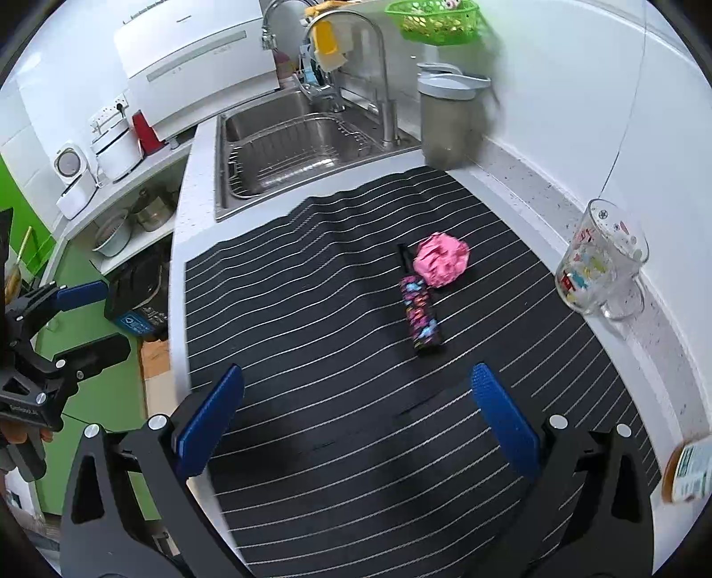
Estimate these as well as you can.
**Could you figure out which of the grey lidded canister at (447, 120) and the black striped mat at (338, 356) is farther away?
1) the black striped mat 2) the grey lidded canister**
2

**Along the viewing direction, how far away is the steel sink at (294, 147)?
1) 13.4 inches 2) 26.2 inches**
2

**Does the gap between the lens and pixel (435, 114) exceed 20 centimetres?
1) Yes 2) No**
1

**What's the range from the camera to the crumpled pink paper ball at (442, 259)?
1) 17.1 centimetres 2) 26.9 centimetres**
2

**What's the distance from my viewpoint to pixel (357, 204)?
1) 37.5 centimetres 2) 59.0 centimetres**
1

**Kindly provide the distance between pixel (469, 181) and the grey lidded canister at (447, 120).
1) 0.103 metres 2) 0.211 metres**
1

